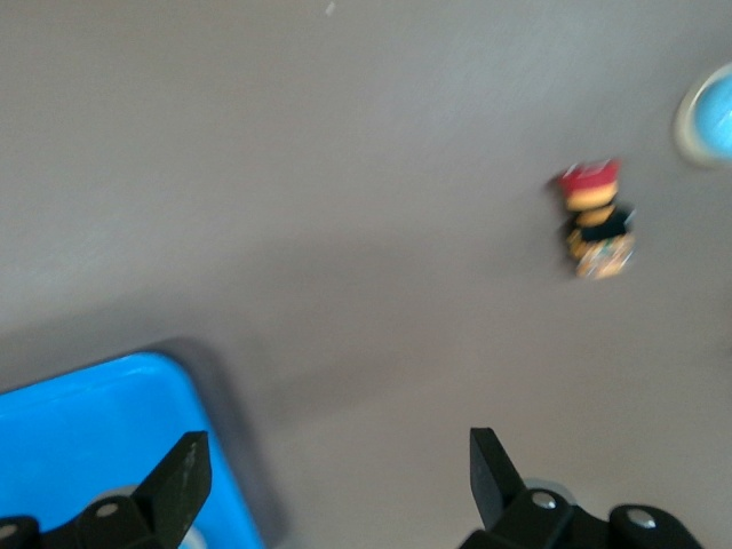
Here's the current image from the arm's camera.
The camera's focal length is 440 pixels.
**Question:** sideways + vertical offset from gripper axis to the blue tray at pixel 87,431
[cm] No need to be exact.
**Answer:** 23 to the left, 10 down

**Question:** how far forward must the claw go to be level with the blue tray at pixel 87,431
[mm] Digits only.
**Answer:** 210

